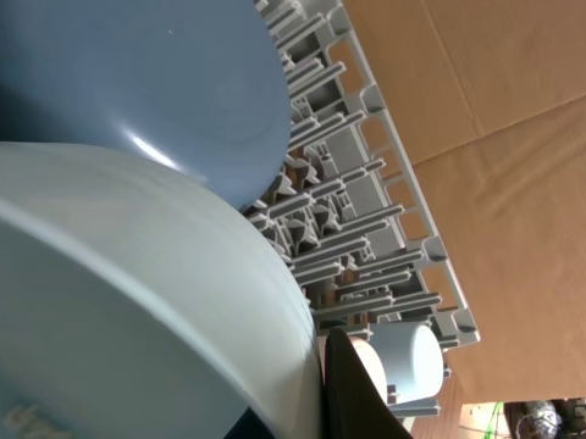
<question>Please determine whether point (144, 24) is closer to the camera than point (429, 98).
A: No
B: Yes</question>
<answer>B</answer>
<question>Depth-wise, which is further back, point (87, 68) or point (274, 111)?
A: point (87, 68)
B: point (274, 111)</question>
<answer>B</answer>
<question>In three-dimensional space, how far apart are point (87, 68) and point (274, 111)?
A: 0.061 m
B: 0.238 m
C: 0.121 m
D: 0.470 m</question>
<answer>C</answer>
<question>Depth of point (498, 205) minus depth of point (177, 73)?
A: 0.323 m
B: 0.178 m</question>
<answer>A</answer>
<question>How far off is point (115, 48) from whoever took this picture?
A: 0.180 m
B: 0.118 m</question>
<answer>A</answer>
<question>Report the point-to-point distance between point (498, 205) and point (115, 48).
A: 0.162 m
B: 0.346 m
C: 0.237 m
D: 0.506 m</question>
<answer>D</answer>
